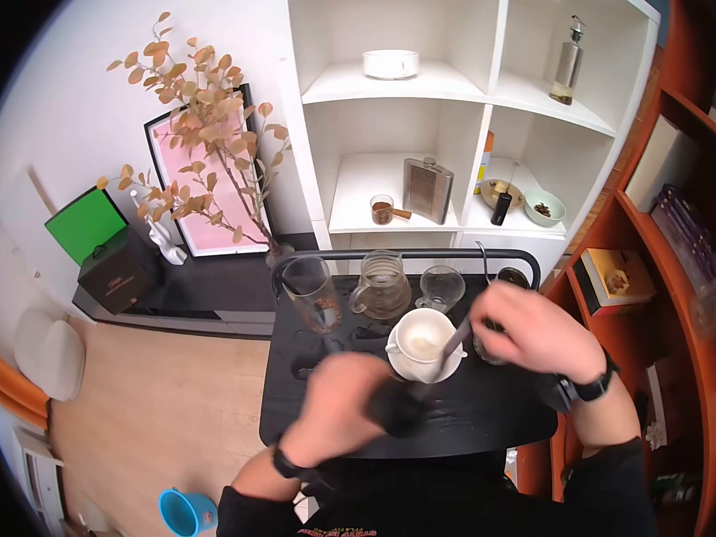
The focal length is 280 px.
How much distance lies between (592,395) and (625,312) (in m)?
0.692

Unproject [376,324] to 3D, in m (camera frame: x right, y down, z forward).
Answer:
(0.038, 0.116, 0.566)

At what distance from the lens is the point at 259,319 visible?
1295mm

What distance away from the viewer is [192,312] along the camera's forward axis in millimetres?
1272

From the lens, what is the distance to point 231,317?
1234 millimetres

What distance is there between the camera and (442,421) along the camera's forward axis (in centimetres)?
42.6

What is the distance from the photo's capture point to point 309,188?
60.4cm

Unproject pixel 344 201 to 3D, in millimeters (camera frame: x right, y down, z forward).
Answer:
(-40, -191, 771)

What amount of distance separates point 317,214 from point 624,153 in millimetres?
802

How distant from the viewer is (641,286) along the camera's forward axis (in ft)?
1.774

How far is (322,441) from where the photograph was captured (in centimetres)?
23.5

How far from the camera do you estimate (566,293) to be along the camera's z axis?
0.690 metres

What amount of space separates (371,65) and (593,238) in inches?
28.70

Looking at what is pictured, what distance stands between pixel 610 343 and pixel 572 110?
0.714 m

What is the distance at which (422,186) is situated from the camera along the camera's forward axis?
64.0 cm

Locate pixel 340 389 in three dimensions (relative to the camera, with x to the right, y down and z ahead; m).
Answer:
(-0.017, 0.108, 0.229)
